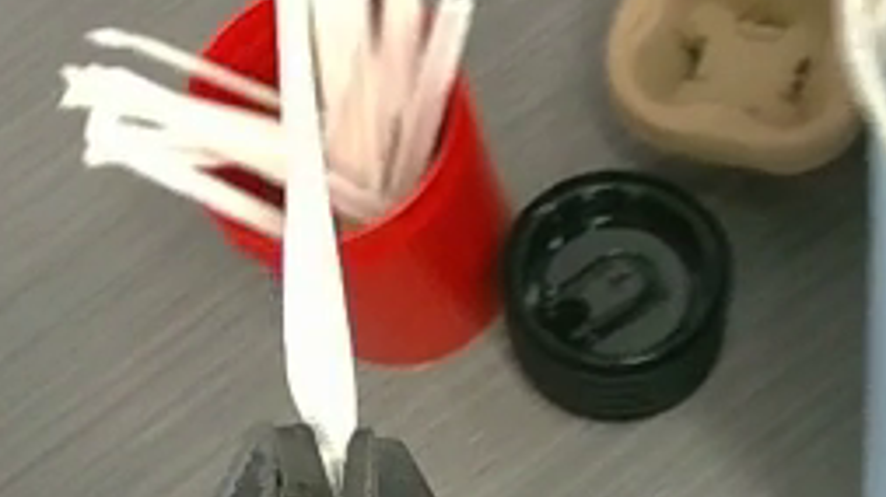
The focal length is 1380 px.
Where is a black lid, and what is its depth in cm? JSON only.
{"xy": [618, 264], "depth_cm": 54.4}
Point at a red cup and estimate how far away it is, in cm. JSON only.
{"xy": [414, 264], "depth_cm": 50.6}
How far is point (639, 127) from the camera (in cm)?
56.2
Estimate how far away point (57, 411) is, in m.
0.64
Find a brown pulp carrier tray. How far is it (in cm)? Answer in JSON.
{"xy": [726, 78], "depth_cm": 59.1}
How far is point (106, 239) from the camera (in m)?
0.67
